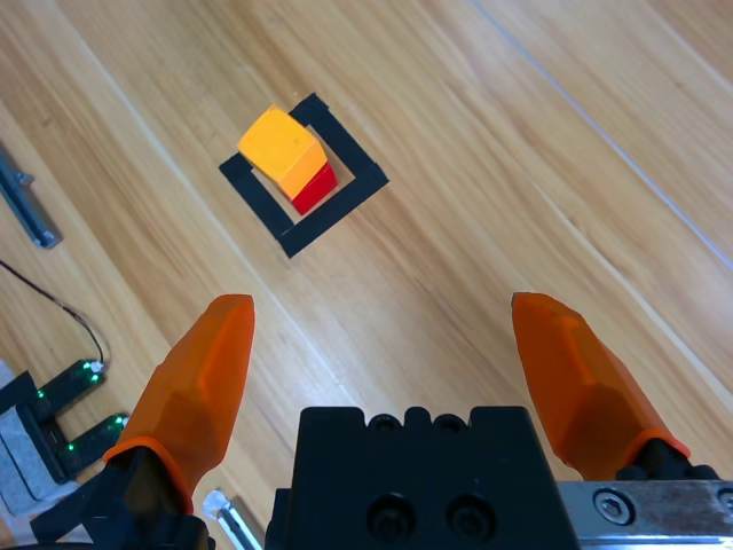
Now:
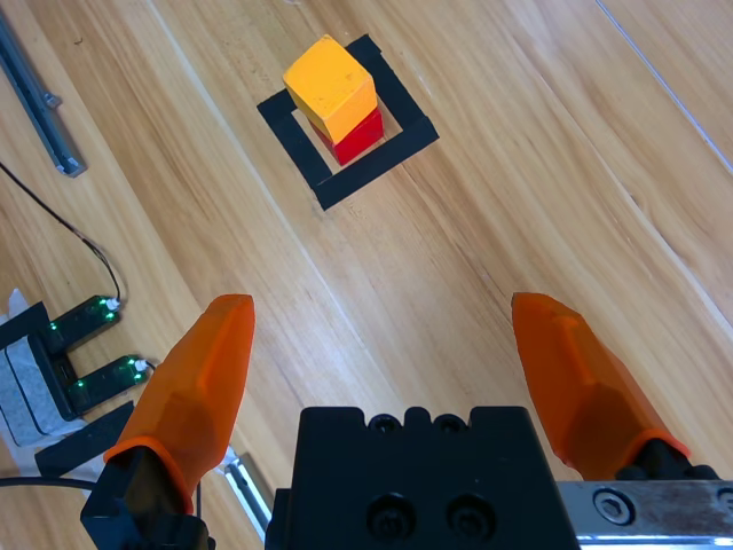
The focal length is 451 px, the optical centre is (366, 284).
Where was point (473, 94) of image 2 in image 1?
[416, 139]
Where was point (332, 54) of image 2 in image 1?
[280, 122]
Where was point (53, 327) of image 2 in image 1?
[40, 394]
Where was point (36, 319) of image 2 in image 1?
[23, 389]
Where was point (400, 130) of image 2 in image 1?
[352, 177]
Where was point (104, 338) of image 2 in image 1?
[91, 400]
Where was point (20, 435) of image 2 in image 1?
[14, 504]
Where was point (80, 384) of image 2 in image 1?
[71, 447]
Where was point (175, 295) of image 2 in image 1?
[156, 351]
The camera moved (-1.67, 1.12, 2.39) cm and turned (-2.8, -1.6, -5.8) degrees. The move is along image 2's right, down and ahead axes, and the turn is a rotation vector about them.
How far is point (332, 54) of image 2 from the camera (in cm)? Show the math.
Same point in image 1: (280, 122)
Lens distortion: small
With the camera's turn undone = (280, 122) rotated by (2.8, 1.6, 5.8) degrees = (310, 90)
Disparity in y = 90 − 54 = 36 px
Pixels from centre = 90 − 284 = -194 px
Depth = (focal length × move down − pixels from centre × move ahead) / disparity = (451 × 1.12 − (-194) × 2.39) / 36 = (505.12 − (-463.66)) / 36 = 968.78 / 36 = 26.9 cm
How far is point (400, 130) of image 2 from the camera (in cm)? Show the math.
Same point in image 1: (352, 177)
Lens distortion: small
With the camera's turn undone = (352, 177) rotated by (2.8, 1.6, 5.8) degrees = (377, 153)
Disparity in x = 377 − 400 = -23 px
Pixels from centre = 377 − 366 = 11 px
Depth = (focal length × move right − pixels from centre × move ahead) / disparity = (451 × (-1.67) − 11 × 2.39) / (-23) = (-753.17 − 26.29) / (-23) = -779.46 / (-23) = 33.9 cm
